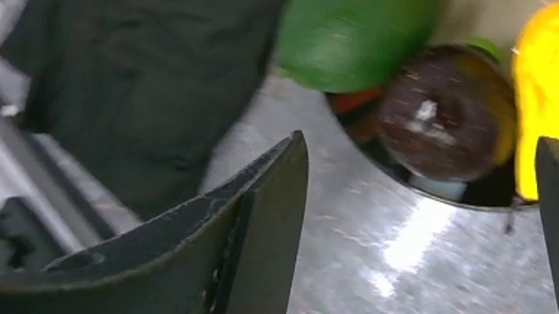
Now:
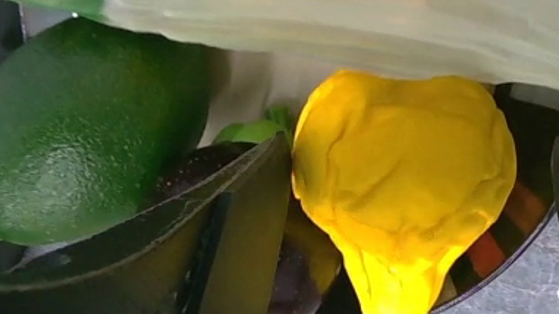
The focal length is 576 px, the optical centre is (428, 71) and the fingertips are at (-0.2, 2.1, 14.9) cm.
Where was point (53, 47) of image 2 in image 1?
out of view
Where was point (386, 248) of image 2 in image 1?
out of view
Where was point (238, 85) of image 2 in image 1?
[453, 18]
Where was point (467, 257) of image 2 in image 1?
out of view
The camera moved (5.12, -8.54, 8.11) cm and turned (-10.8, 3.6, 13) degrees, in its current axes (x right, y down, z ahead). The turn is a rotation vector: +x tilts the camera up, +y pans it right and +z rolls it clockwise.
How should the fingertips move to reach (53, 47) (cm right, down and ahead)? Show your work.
Match in image 1: out of view, so can't triangulate
Depth by eye ≈ 17.8 cm
Right of the camera = (x - centre x) · depth / focal length = (53 - 428) · 17.8 / 576 = -11.6 cm
Down from the camera = (y - centre y) · depth / focal length = (47 - 71) · 17.8 / 576 = -0.7 cm
From the fingertips = (right, down, depth) - fingertips = (-11.6, -0.7, 17.8) - (-0.2, 2.1, 14.9) = (-11.4, -2.8, 2.9) cm
Between the fingers? no
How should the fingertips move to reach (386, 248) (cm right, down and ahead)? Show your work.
Match in image 1: out of view, so can't triangulate
Depth by eye ≈ 14.7 cm
Right of the camera = (x - centre x) · depth / focal length = (386 - 428) · 14.7 / 576 = -1.1 cm
Down from the camera = (y - centre y) · depth / focal length = (248 - 71) · 14.7 / 576 = 4.5 cm
From the fingertips = (right, down, depth) - fingertips = (-1.1, 4.5, 14.7) - (-0.2, 2.1, 14.9) = (-0.9, 2.4, -0.2) cm
Between the fingers? maybe
